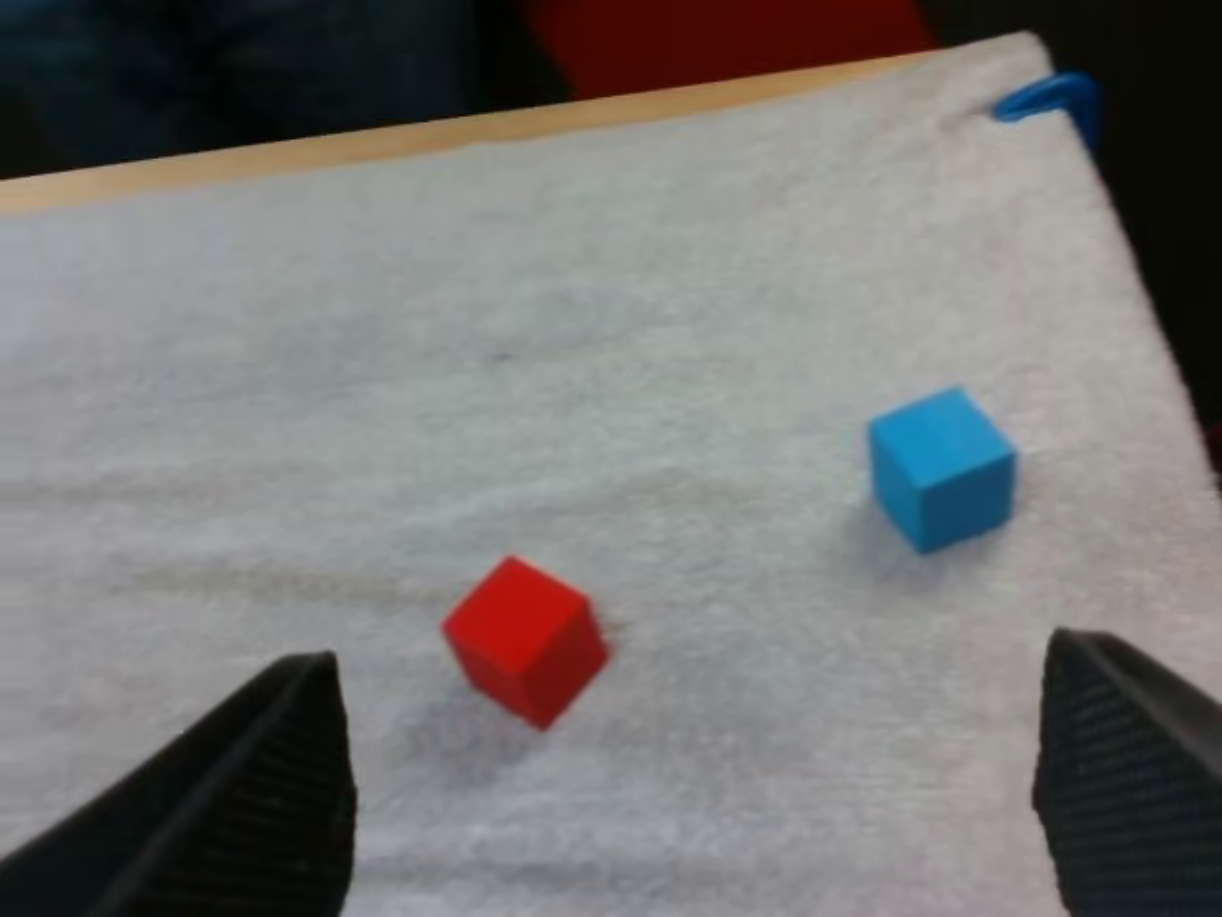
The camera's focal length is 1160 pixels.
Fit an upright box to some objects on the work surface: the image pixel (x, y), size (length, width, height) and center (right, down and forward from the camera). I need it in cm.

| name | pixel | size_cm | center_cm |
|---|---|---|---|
| red cube | [526, 639] | [4.1, 4.1, 3.5] | [-2.9, 6.7, 40.6] |
| blue cube | [944, 474] | [4.0, 3.8, 3.9] | [11.7, 0.8, 41.7] |

